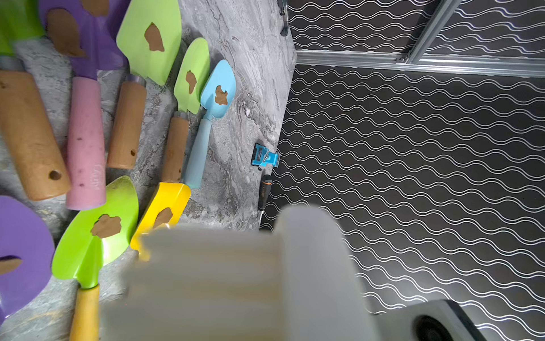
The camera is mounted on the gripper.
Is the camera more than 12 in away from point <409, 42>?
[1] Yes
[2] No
[1] Yes
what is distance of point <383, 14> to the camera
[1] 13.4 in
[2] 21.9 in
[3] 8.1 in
[2] 21.9 in
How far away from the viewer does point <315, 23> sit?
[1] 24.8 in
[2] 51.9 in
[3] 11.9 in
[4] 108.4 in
[1] 24.8 in
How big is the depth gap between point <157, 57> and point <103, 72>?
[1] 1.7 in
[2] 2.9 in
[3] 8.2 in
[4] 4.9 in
[1] 1.7 in
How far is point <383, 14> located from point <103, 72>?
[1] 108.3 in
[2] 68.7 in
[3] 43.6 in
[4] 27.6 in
[4] 27.6 in
